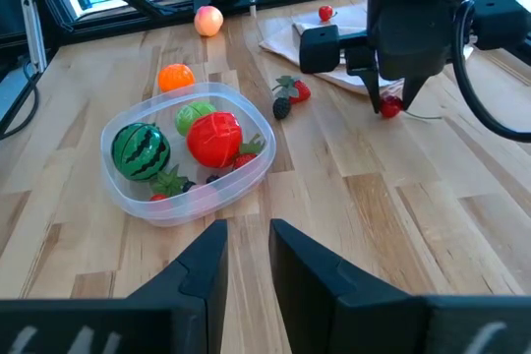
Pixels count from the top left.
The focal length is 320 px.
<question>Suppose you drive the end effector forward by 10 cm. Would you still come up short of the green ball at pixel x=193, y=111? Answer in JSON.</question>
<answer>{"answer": true}</answer>
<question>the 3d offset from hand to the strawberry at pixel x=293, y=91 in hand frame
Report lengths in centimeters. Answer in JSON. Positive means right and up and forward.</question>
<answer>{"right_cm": 7.5, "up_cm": 1.8, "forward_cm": 31.1}</answer>
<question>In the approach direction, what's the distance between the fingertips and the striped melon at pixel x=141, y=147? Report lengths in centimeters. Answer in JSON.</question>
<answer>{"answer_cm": 19.9}</answer>
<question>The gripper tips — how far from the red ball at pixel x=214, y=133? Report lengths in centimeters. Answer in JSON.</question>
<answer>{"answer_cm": 20.6}</answer>
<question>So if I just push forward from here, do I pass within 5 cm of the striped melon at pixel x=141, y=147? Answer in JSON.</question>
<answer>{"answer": false}</answer>
